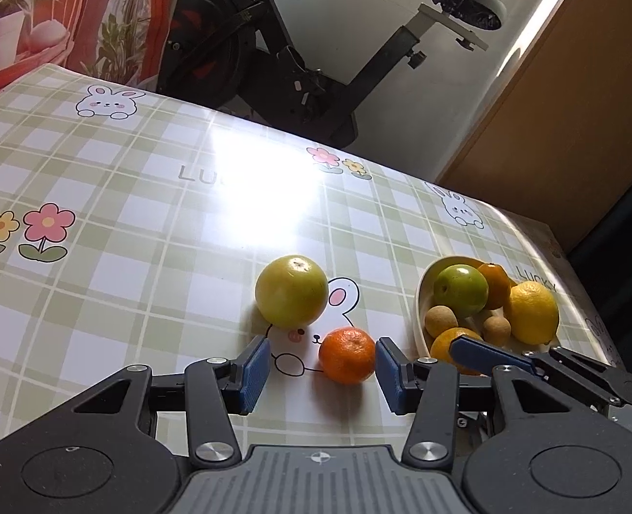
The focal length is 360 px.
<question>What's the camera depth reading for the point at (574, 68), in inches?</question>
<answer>16.8 in.</answer>
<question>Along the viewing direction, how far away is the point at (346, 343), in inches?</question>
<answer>8.2 in.</answer>
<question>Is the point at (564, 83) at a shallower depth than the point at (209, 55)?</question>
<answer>Yes.</answer>
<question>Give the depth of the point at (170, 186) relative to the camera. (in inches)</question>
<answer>10.8 in.</answer>
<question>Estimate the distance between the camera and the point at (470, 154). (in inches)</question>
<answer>23.6 in.</answer>
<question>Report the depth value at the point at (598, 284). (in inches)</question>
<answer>21.1 in.</answer>
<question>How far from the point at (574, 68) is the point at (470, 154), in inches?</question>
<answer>10.2 in.</answer>
